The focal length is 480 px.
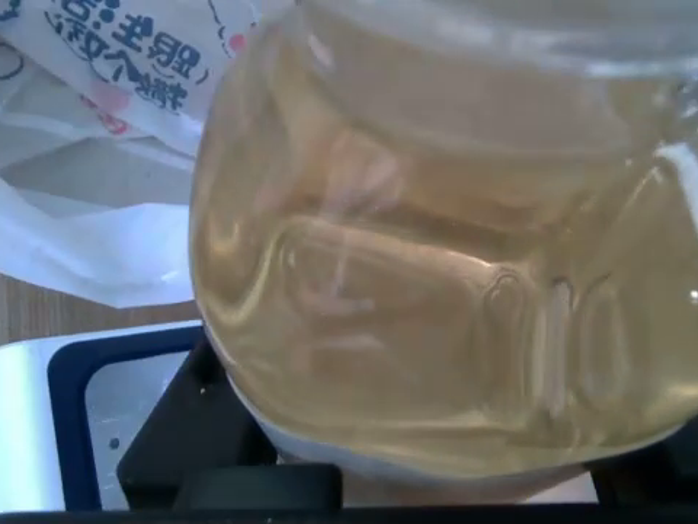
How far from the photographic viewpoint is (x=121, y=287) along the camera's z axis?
0.716 feet

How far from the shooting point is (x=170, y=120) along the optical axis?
0.340m

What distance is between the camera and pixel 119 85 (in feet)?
1.043

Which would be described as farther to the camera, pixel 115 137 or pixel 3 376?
pixel 115 137

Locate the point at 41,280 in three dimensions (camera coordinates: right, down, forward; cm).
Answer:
(-12.4, 0.7, 19.6)

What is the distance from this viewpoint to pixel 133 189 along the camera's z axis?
292 mm

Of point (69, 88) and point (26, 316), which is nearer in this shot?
point (26, 316)

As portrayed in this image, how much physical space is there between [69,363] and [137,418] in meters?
0.035

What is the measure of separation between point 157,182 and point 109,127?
43 millimetres

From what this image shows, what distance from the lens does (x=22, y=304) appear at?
9.12 inches

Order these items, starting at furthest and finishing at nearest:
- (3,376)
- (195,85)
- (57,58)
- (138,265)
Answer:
(195,85) > (57,58) > (138,265) > (3,376)

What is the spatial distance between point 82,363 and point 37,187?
113mm

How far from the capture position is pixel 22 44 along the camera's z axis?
268 mm

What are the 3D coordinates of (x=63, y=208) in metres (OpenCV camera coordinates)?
(-0.145, -0.027, 0.245)

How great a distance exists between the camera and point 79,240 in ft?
0.692

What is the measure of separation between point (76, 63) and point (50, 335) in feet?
0.556

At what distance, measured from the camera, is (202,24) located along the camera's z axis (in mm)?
329
